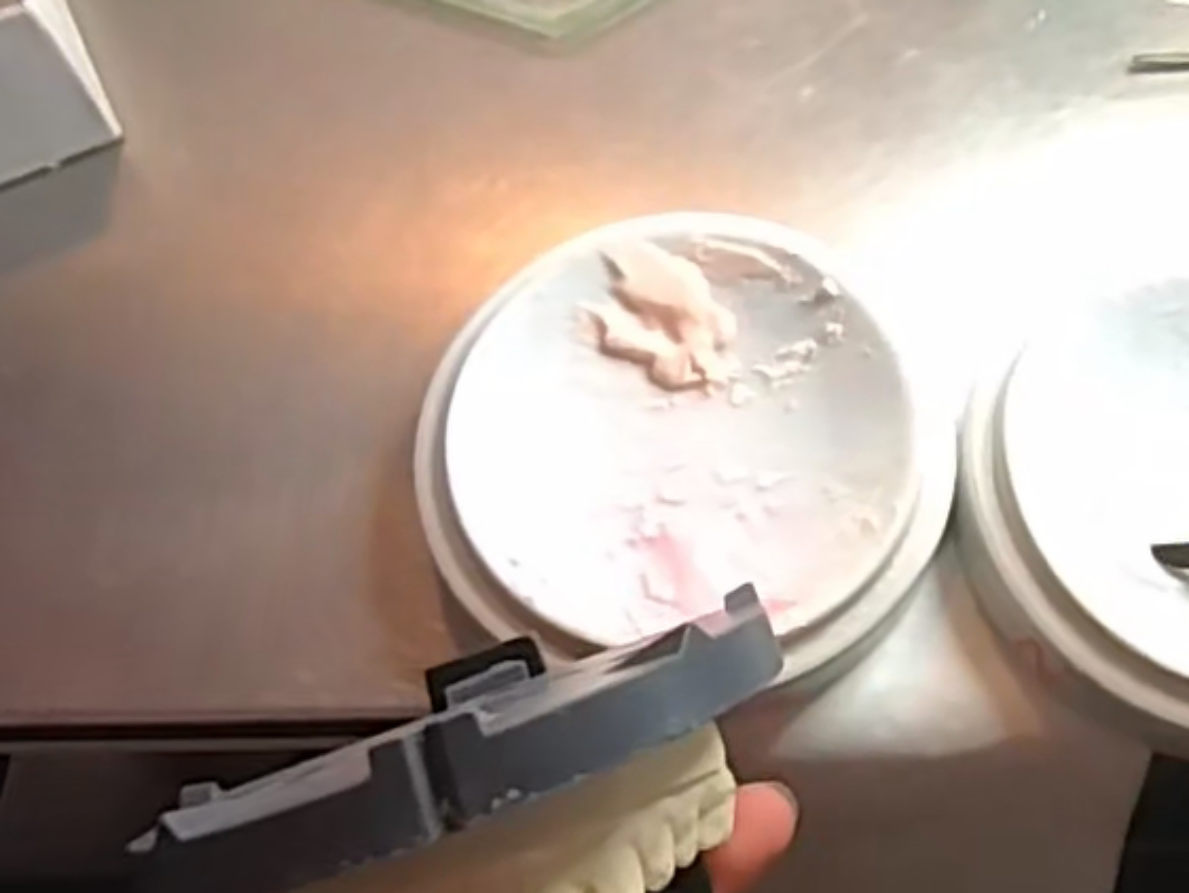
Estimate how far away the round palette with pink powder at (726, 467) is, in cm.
22.3
